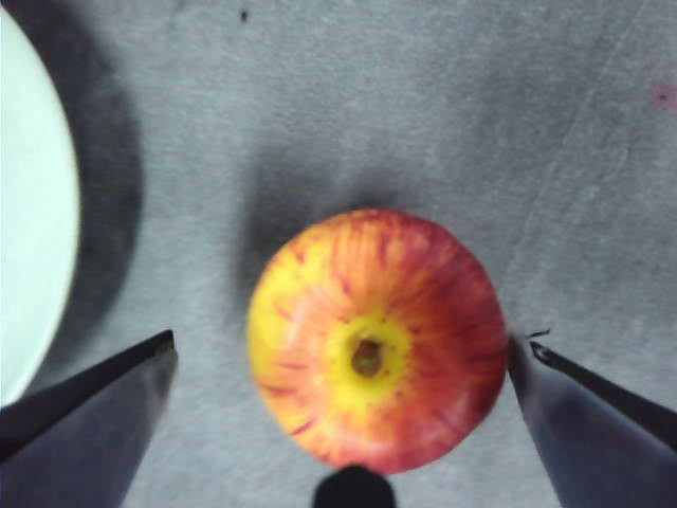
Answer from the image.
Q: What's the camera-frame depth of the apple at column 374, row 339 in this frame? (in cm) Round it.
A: 12 cm.
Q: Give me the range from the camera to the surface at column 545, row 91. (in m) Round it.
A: 0.18 m.
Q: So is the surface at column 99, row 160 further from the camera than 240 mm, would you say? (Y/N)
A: N.
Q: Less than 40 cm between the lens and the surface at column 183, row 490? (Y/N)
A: Y.
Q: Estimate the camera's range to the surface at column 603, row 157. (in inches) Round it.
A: 7 in.
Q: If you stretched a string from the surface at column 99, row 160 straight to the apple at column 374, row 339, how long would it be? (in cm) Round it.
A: 13 cm.
